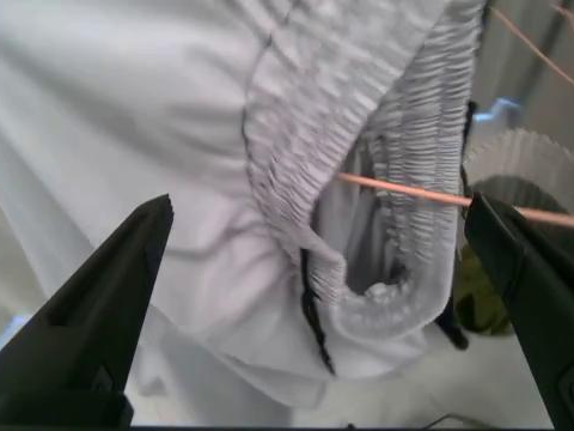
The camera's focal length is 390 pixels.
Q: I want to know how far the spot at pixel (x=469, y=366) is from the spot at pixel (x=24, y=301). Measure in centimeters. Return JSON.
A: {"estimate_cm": 145.2}
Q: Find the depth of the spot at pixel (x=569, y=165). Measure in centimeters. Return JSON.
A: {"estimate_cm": 96.9}
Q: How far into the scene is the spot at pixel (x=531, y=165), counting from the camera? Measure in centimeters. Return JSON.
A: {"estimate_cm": 109.3}
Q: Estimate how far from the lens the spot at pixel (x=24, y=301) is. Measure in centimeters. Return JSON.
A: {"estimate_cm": 133.2}
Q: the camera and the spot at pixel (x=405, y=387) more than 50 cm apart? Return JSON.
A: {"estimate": true}
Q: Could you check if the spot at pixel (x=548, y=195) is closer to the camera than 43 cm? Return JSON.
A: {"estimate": false}
